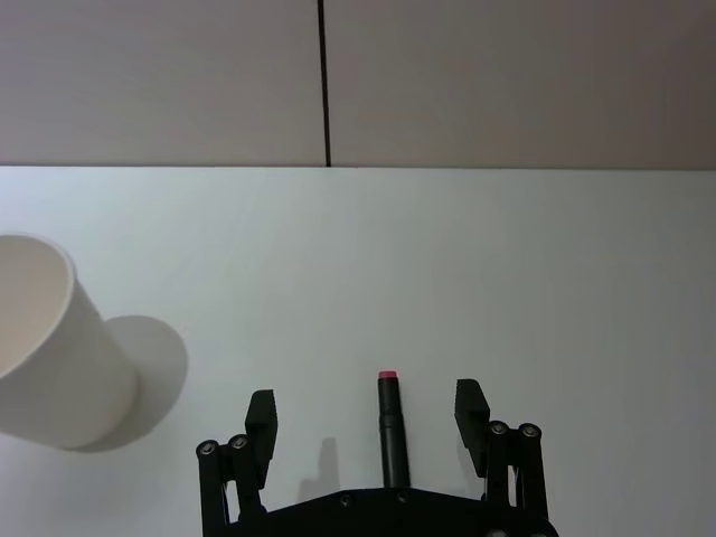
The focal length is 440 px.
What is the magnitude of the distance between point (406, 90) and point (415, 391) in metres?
0.232

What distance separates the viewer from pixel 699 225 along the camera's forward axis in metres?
0.388

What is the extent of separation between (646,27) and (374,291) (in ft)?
0.882

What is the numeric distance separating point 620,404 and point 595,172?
8.78 inches

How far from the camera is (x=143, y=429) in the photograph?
28.4cm

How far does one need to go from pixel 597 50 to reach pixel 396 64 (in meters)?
0.147

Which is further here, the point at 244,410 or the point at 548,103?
the point at 548,103

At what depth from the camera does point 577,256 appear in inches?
14.53

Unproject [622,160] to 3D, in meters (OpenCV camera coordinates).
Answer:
(0.245, -0.100, 0.401)

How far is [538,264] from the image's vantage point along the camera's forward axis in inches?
14.33

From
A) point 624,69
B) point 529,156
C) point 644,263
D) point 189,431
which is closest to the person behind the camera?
point 189,431

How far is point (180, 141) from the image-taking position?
1.306 ft

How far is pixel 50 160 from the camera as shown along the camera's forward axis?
0.417 m

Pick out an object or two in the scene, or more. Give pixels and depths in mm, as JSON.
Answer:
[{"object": "pen", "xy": [388, 430], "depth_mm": 271}]

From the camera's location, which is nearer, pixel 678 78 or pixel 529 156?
pixel 678 78

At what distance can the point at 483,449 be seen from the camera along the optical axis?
146 mm

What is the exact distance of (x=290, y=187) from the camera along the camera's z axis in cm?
40.7

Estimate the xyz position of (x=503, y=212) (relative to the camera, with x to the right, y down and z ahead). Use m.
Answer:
(0.132, -0.051, 0.393)
